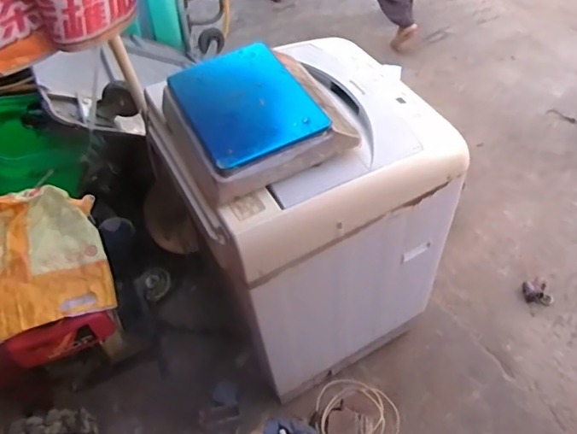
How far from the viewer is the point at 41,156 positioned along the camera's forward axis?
150.9 centimetres

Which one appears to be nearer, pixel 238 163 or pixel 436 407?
pixel 238 163

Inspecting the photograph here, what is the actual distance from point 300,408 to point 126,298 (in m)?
0.622

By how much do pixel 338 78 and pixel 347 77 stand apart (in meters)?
0.023

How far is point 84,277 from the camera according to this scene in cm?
111.1

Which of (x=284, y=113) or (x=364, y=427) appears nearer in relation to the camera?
(x=284, y=113)

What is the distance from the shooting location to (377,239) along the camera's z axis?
1.083 m

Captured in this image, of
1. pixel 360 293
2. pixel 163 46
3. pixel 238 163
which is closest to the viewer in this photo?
pixel 238 163

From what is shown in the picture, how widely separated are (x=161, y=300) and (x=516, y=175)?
5.365 feet

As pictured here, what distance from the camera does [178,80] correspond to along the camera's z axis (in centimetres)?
102.5

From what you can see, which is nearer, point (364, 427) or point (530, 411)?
point (364, 427)

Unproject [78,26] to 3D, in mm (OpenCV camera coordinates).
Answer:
(-331, -300, 788)

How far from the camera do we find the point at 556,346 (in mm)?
1744

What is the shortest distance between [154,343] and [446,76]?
2.061 metres

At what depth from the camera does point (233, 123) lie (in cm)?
92.0

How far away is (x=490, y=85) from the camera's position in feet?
8.567

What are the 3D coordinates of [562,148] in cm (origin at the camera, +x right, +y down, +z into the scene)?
(127.2, -31.9, 232.3)

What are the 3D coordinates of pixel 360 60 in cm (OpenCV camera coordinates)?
(17.6, -38.2, 121.8)

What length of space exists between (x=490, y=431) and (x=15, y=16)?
1.509 m

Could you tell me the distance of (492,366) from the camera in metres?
1.578

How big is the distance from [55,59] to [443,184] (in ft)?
3.678

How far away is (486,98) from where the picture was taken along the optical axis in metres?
2.524

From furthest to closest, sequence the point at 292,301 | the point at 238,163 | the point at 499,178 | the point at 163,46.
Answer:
the point at 499,178 > the point at 163,46 > the point at 292,301 > the point at 238,163
